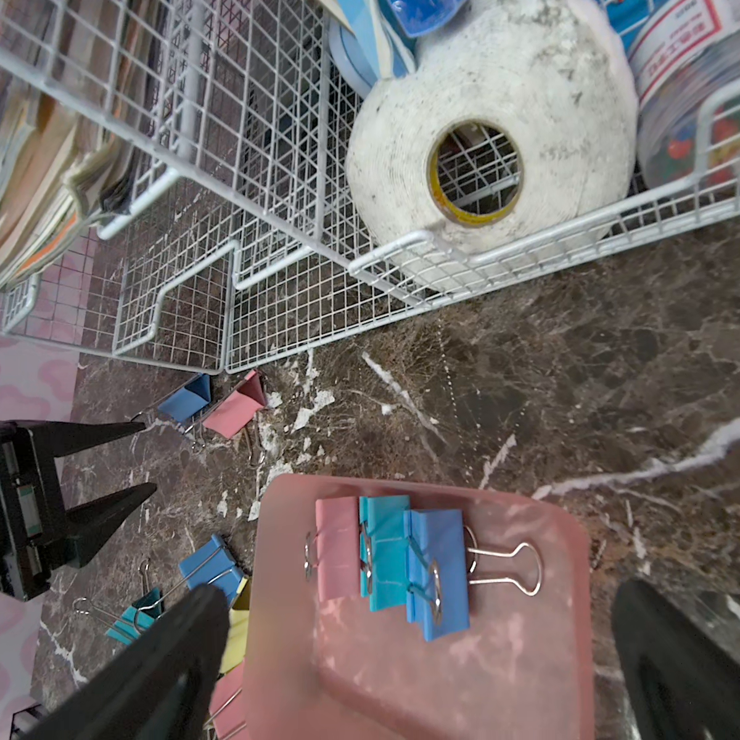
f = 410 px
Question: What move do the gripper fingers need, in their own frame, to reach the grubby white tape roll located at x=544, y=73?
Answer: To bring the fingertips to the grubby white tape roll located at x=544, y=73, the gripper must move 4.4 cm right, 11.0 cm up and 11.0 cm forward.

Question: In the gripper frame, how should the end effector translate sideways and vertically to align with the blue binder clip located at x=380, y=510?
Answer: To center the blue binder clip located at x=380, y=510 on the tool axis, the gripper moves 1.9 cm left and 7.1 cm down.

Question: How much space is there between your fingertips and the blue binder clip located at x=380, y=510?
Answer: The Euclidean distance from the gripper fingertips to the blue binder clip located at x=380, y=510 is 12.5 cm.

